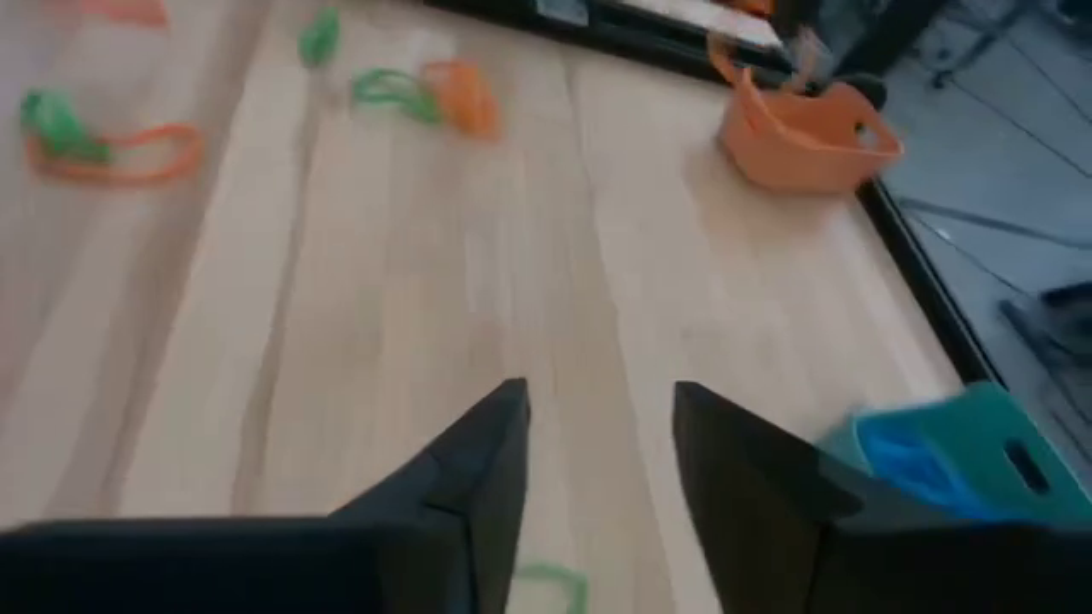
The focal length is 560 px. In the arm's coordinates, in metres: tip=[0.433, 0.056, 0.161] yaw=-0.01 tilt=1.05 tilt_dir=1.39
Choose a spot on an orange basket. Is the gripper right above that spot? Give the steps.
Orange basket: at (790, 147)
Spot straight below the gripper: (464, 582)
Offset right in the picture ≈ 0.224 m
Offset up in the picture ≈ 0.323 m
Picture right, in the arm's axes = (cos(yaw), sin(yaw)) = (cos(-0.01), sin(-0.01)) = (1.000, -0.010)
Picture up, in the arm's axes = (-sin(yaw), cos(yaw)) = (0.010, 1.000)
Move = offset right × picture right + offset up × picture up = 0.224 × (1.000, -0.010) + 0.323 × (0.010, 1.000) = (0.227, 0.321) m
Target = tip + move = (0.433, 0.056) + (0.227, 0.321) = (0.660, 0.377) m
Length of the move = √(0.227² + 0.321²) = 0.393 m
Lined up (within 0.02 m)? 0.393 ≥ 0.02, so no
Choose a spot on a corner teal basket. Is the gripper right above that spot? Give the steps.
Corner teal basket: at (976, 427)
Spot straight below the gripper: (464, 582)
Offset right in the picture ≈ 0.317 m
Offset up in the picture ≈ 0.104 m
Picture right, in the arm's axes = (cos(yaw), sin(yaw)) = (cos(-0.01), sin(-0.01)) = (1.000, -0.010)
Picture up, in the arm's axes = (-sin(yaw), cos(yaw)) = (0.010, 1.000)
Move = offset right × picture right + offset up × picture up = 0.317 × (1.000, -0.010) + 0.104 × (0.010, 1.000) = (0.318, 0.101) m
Target = tip + move = (0.433, 0.056) + (0.318, 0.101) = (0.751, 0.157) m
Length of the move = √(0.318² + 0.101²) = 0.334 m
Lined up (within 0.02 m)? 0.334 ≥ 0.02, so no
